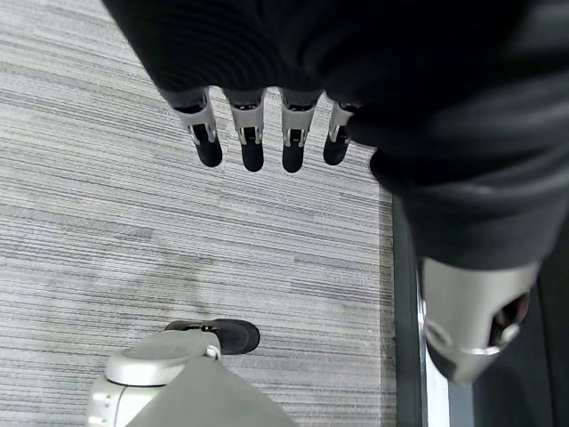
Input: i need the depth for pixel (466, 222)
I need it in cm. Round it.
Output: Around 5 cm
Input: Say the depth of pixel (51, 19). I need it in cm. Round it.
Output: Around 64 cm
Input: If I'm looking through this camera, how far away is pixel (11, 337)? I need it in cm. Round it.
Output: Around 49 cm
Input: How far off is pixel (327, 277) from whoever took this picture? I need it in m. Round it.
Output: Around 0.70 m
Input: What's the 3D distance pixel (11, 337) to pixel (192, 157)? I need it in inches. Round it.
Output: Around 19 in
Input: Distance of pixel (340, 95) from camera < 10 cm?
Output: Yes
